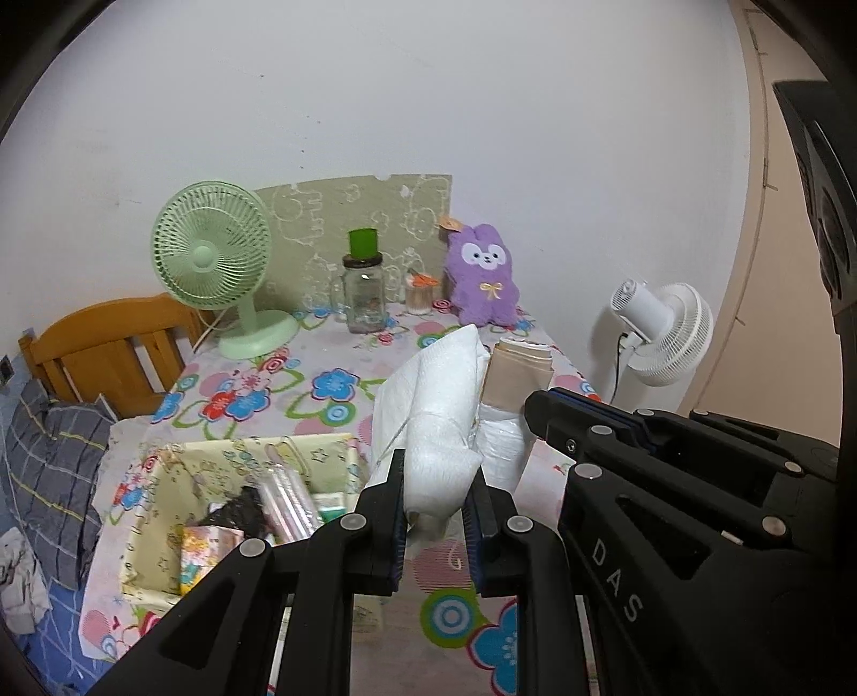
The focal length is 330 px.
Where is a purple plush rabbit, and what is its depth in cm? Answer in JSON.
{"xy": [485, 276], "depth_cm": 60.1}
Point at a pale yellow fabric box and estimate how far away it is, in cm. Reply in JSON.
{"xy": [161, 498], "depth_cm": 20.2}
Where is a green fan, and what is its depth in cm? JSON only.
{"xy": [215, 263], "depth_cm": 38.9}
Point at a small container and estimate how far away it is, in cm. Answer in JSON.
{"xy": [421, 295], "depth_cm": 64.4}
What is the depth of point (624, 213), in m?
0.681
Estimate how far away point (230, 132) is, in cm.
43.2
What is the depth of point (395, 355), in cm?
54.3
